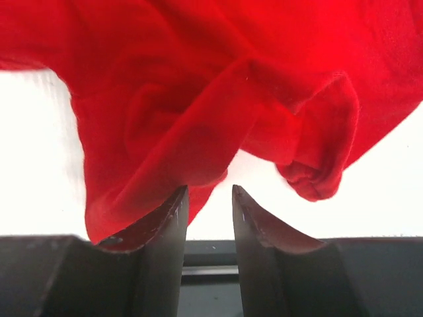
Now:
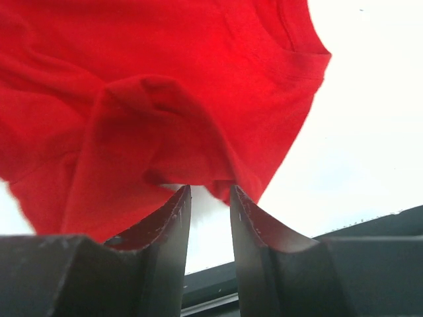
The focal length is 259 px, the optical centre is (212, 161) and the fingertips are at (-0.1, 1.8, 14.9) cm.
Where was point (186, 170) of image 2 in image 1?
[267, 145]
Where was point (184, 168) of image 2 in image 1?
[267, 142]
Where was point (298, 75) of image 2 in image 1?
[419, 71]
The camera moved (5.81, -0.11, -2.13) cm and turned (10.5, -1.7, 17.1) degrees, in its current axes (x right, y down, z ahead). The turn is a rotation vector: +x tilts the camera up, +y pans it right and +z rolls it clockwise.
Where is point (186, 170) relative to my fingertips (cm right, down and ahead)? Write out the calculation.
Match in image 1: (267, 145)
Lens distortion: small
Corrected for the turn = (267, 145) rotated by (-10.5, 1.7, -17.1) degrees = (275, 175)
Parallax in x = 275 − 186 = 89 px
Pixels from centre = 275 − 212 = 63 px
Depth = (focal length × move right − pixels from centre × move ahead) ÷ parallax = (259 × 5.81 − 63 × (-2.13)) ÷ 89 = (1504.79 − (-134.19)) ÷ 89 = 1638.98 ÷ 89 = 18.4 cm
Right of the camera = (x − centre x) × depth ÷ focal length = (186 − 212) × 18.4 ÷ 259 = -1.8 cm
Down from the camera = (y − centre y) × depth ÷ focal length = (170 − 161) × 18.4 ÷ 259 = 0.6 cm
From the fingertips = (right, down, depth) − fingertips = (-1.8, 0.6, 18.4) − (-0.1, 1.8, 14.9) = (-1.7, -1.2, 3.5) cm
If I closed now, would that point be between the fingertips? no
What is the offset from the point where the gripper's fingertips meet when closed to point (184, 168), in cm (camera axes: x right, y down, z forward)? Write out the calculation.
Match in image 1: (267, 142)
Lens distortion: small
Corrected for the turn = (267, 142) rotated by (-10.5, 1.7, -17.1) degrees = (274, 172)
Parallax in x = 274 − 184 = 90 px
Pixels from centre = 274 − 212 = 62 px
Depth = (focal length × move right − pixels from centre × move ahead) ÷ parallax = (259 × 5.81 − 62 × (-2.13)) ÷ 90 = (1504.79 − (-132.06)) ÷ 90 = 1636.85 ÷ 90 = 18.2 cm
Right of the camera = (x − centre x) × depth ÷ focal length = (184 − 212) × 18.2 ÷ 259 = -2.0 cm
Down from the camera = (y − centre y) × depth ÷ focal length = (168 − 161) × 18.2 ÷ 259 = 0.5 cm
From the fingertips = (right, down, depth) − fingertips = (-2.0, 0.5, 18.2) − (-0.1, 1.8, 14.9) = (-1.9, -1.3, 3.3) cm
If I closed now, would that point be between the fingertips? no
